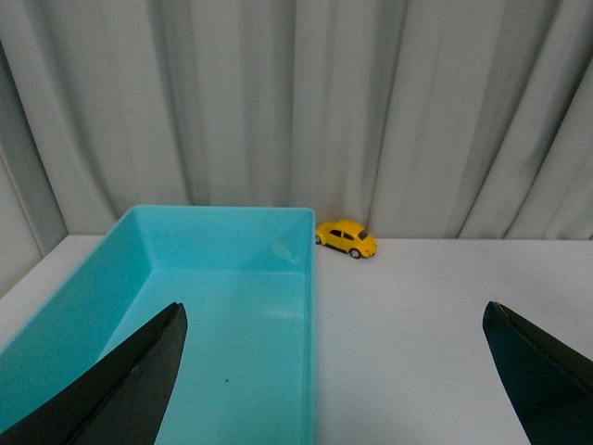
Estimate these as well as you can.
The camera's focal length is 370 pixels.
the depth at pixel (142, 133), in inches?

approximately 19.8 inches

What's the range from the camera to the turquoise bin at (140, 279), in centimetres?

approximately 49.5 centimetres

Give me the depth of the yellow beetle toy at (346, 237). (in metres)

approximately 0.559 metres

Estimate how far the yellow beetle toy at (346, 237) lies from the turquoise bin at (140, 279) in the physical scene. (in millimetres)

approximately 298 millimetres

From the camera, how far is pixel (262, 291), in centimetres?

approximately 49.2 centimetres

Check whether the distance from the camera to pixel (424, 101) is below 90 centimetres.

yes

